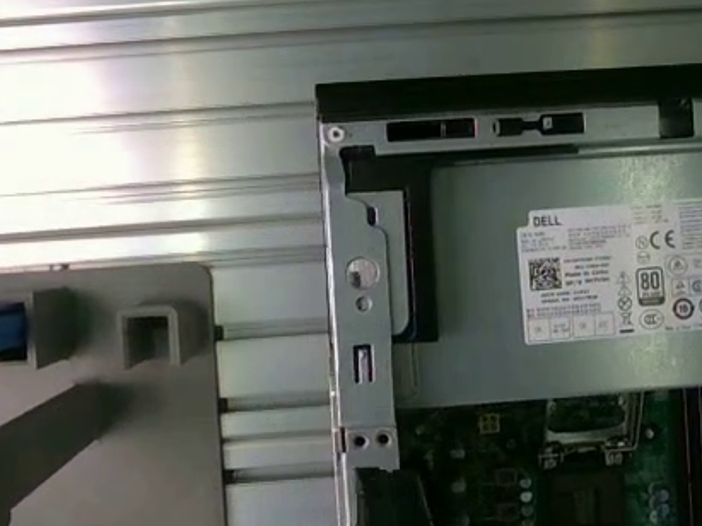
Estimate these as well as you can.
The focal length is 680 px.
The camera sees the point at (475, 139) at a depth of 8.0in.
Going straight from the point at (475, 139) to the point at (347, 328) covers 2.7in.
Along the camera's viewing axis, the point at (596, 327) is 8.6in out.
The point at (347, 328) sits 7.9in from the camera.
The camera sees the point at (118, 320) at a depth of 12.8in.
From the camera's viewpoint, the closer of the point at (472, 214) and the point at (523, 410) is the point at (472, 214).
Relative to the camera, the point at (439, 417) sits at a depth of 14.0in.
